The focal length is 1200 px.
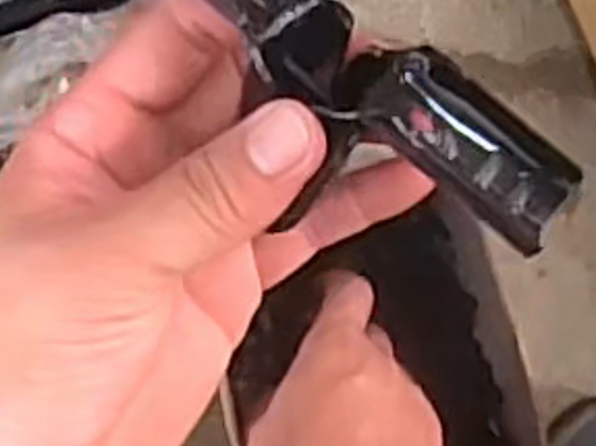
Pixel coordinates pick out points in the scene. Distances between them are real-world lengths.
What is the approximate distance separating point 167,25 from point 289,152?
0.05 m

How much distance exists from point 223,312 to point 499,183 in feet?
0.30

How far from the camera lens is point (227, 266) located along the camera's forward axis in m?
0.34

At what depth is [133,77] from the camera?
0.31 m

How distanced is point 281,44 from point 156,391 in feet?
0.33

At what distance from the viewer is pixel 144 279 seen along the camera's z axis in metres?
0.28

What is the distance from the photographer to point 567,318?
68.7 centimetres

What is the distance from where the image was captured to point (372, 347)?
57.6cm

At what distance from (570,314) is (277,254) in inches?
14.79

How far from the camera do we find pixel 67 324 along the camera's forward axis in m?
0.28

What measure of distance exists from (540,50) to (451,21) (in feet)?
0.18

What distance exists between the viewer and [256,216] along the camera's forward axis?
0.29m

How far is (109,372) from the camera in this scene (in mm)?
284

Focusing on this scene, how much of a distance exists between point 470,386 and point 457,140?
377 mm

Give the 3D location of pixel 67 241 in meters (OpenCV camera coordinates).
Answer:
(-0.054, 0.004, 0.281)

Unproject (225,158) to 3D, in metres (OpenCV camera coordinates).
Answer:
(-0.018, -0.016, 0.290)

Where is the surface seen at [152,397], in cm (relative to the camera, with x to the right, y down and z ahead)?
(-3.9, 4.7, 32.6)

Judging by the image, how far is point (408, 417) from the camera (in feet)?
1.86
